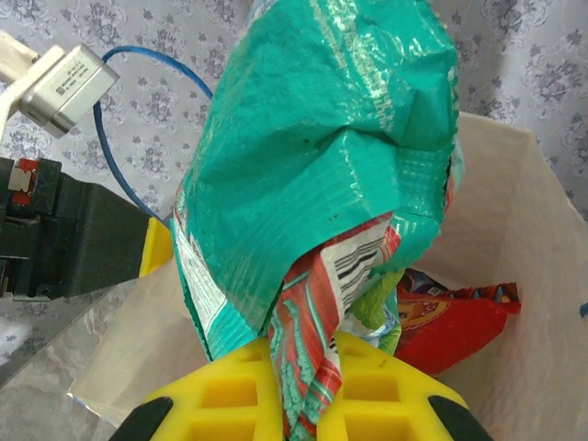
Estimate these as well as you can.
Range to the surface at (292, 149), in millimeters? Roughly is fine. Answer: approx. 68mm
At what distance from the camera does the surface at (556, 324) appear, in millimeters? Roughly is fine. Answer: approx. 202mm
Kindly provide the distance between the surface at (371, 233) and the surface at (273, 303). Measure in millimeters. Roughly is fine. Answer: approx. 26mm
Distance from camera: which is greater, the surface at (273, 303) or the surface at (140, 223)? Answer: the surface at (140, 223)
Between the surface at (371, 233) and the surface at (136, 265), which is nearer the lens? Answer: the surface at (371, 233)
What's the as-the-crow-flies distance from the surface at (292, 149) to the surface at (556, 324), in millimeters? Roughly is fine. Answer: approx. 213mm
